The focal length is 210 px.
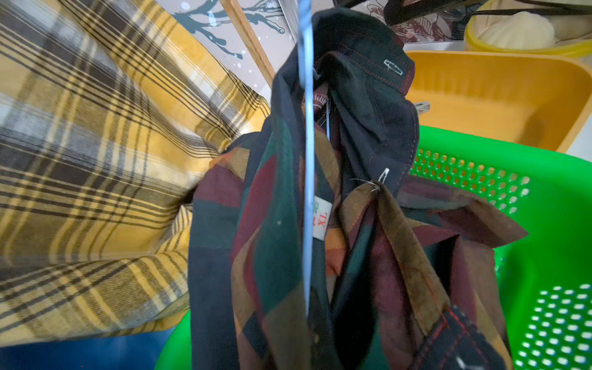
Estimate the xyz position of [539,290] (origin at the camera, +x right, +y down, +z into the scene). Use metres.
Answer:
(0.215, 0.091, 0.182)

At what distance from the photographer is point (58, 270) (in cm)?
14.6

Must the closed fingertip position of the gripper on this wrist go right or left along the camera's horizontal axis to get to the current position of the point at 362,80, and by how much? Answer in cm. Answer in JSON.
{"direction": "right", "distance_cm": 5.1}

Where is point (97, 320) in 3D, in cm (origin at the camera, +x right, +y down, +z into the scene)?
(-14.6, 9.6, 15.3)

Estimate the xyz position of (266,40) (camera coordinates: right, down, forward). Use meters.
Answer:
(-0.088, -0.417, 0.658)

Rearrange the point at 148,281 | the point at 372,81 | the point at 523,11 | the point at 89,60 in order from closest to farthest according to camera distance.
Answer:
the point at 372,81, the point at 148,281, the point at 89,60, the point at 523,11

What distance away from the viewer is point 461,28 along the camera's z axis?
1.434 ft

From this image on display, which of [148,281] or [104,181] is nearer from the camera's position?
[148,281]

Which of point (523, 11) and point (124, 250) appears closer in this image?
point (124, 250)

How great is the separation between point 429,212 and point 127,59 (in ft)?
1.424

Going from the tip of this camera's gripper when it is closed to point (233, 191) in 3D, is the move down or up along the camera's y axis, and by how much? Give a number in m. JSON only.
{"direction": "up", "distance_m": 0.039}

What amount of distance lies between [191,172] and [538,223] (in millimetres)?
374

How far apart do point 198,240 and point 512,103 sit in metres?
0.431

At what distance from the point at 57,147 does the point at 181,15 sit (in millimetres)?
482

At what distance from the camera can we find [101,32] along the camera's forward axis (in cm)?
26.8

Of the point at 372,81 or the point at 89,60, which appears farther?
the point at 89,60

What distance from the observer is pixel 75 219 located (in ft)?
0.634

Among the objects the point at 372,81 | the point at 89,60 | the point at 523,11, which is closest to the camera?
the point at 372,81

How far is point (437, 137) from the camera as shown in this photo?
204 millimetres

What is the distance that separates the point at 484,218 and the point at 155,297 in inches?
12.18

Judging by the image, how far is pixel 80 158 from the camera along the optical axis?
0.612 feet

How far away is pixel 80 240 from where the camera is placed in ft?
0.657

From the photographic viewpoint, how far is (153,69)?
0.312 meters

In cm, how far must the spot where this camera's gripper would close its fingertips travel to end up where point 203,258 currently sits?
15.9

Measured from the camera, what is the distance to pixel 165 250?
233 millimetres

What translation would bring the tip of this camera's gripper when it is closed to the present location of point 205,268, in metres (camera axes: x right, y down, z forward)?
(-0.092, 0.034, 0.120)

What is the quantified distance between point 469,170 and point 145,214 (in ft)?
1.136
